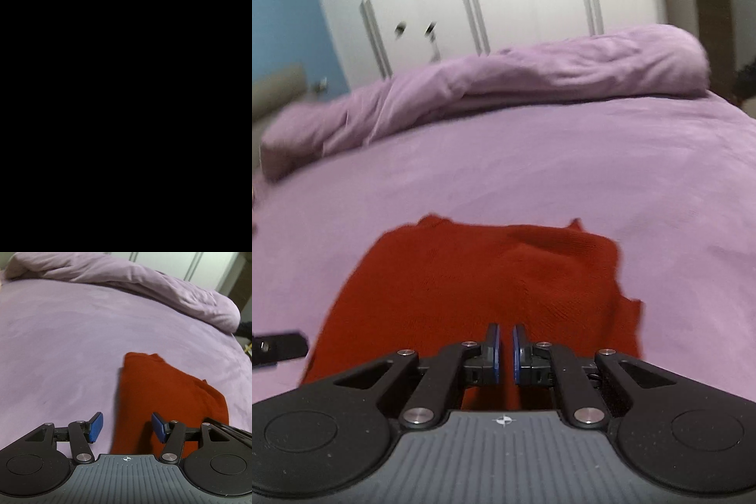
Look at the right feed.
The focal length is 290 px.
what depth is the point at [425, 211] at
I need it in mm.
From where the picture was taken, the point at [425, 211] is about 392 mm away.
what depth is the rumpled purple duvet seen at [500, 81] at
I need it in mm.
From where the picture was taken, the rumpled purple duvet seen at [500, 81] is about 661 mm away.
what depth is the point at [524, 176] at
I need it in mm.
From where the picture was taken, the point at [524, 176] is about 401 mm away.
